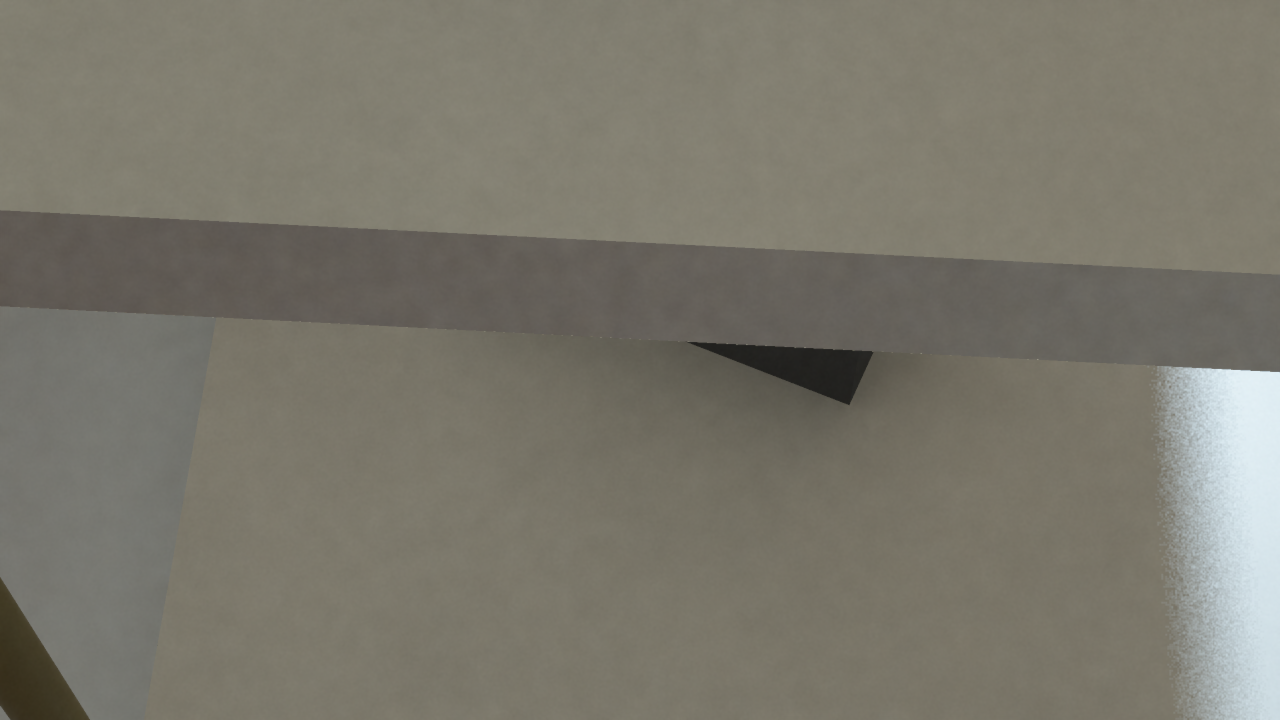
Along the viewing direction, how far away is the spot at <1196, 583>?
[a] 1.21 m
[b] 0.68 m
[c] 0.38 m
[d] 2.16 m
c
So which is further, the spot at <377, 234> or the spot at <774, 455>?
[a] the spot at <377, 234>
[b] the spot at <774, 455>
b
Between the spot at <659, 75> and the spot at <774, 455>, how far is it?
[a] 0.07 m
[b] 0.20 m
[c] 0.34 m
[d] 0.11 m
b
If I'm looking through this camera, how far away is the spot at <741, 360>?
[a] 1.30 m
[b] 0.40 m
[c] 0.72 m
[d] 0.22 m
b
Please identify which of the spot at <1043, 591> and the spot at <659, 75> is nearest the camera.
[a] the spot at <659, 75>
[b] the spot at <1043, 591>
a
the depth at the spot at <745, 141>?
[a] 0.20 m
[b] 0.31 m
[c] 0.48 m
a
